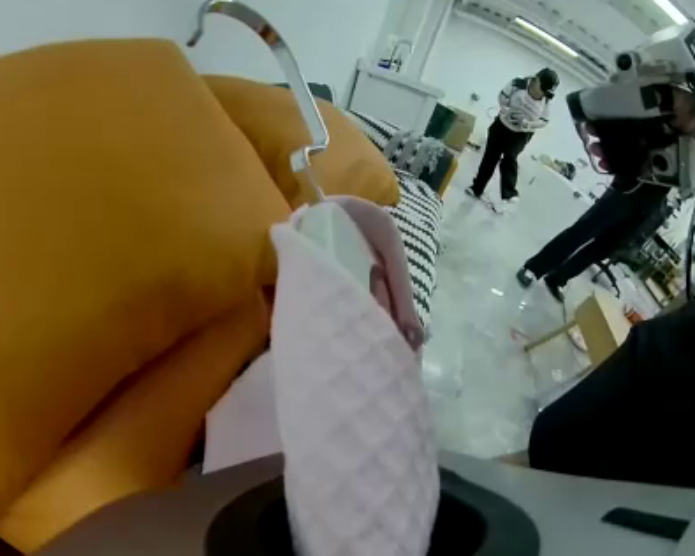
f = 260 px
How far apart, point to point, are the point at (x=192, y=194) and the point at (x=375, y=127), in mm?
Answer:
It's about 1085 millimeters.
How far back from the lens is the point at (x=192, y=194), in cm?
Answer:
The depth is 20.6 centimeters.
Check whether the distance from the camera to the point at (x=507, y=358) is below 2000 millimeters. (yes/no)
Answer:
Yes
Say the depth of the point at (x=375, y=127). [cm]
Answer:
I'd estimate 108.8 centimeters.
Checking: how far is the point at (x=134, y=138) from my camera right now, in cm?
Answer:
Close to 18.5 centimeters.
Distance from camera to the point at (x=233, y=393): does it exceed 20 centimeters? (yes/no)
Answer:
Yes
